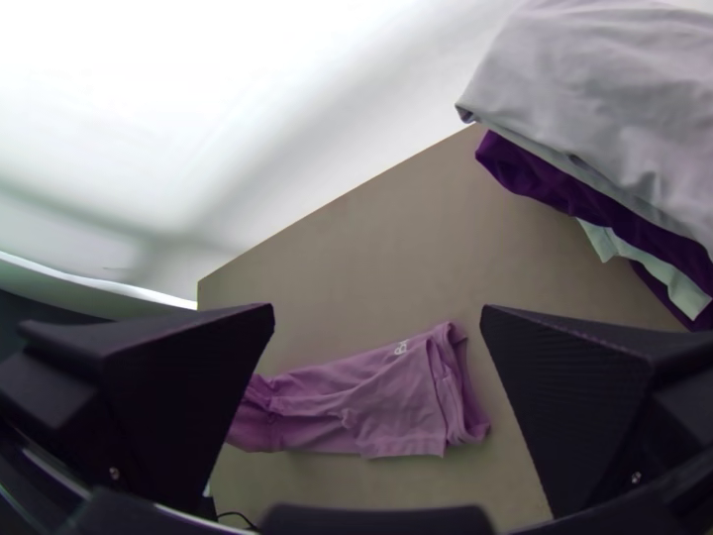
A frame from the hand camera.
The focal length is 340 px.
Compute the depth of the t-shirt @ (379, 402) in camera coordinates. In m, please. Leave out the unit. 0.41
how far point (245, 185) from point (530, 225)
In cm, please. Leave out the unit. 53
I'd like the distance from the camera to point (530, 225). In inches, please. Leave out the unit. 14
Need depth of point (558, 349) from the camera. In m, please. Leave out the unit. 0.06
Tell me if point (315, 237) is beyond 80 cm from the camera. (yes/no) no
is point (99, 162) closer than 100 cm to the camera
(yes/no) yes
